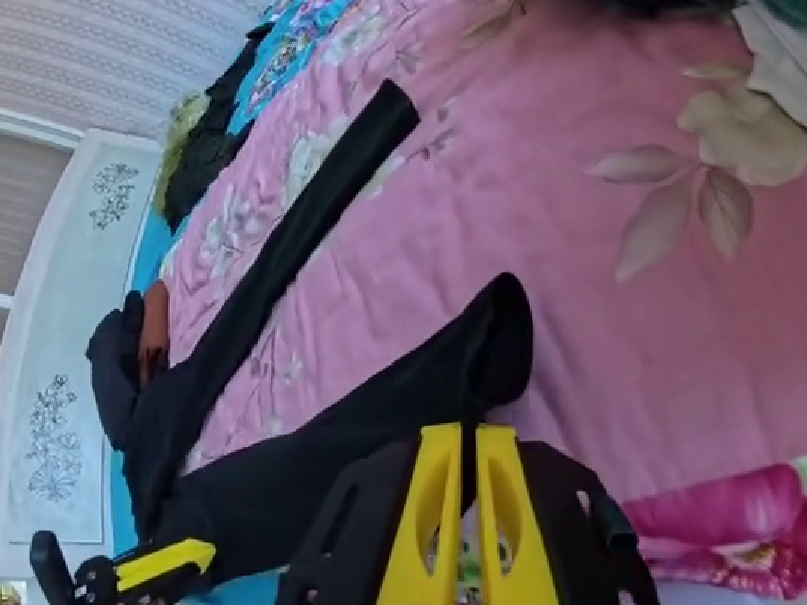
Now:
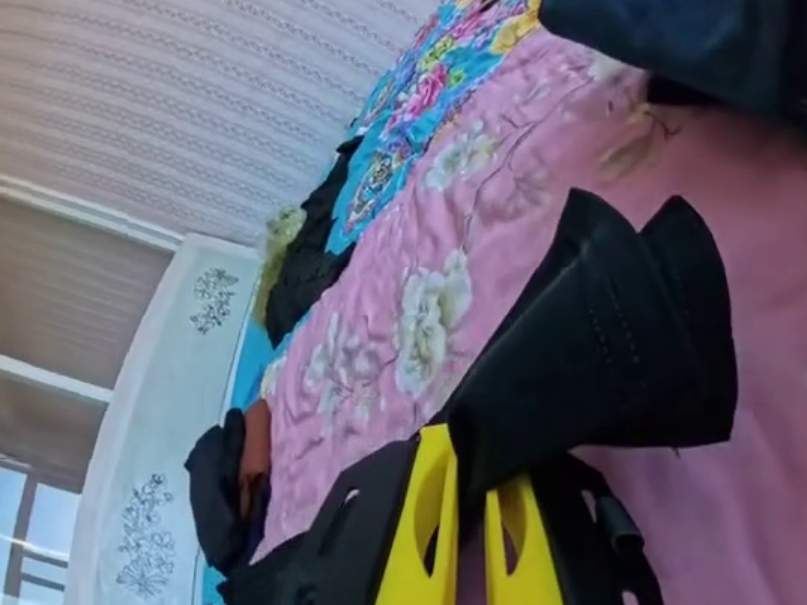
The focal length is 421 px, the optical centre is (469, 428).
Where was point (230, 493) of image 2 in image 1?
[130, 370]
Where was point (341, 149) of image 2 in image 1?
[251, 35]
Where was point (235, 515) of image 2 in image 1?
[135, 390]
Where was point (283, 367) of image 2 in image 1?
[180, 247]
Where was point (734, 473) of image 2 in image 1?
[523, 244]
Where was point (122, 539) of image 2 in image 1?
[30, 446]
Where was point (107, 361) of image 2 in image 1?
[6, 267]
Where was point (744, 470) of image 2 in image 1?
[531, 241]
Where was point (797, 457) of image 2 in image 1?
[571, 226]
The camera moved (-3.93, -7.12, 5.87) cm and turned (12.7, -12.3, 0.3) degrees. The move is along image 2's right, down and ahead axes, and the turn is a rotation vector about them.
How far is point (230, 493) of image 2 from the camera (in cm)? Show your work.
Match in image 1: (130, 370)
Lens distortion: too large to triangulate
Depth ~ 72.2 cm
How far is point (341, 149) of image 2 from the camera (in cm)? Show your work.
Match in image 1: (251, 35)
Lens distortion: too large to triangulate
Depth ~ 102.0 cm
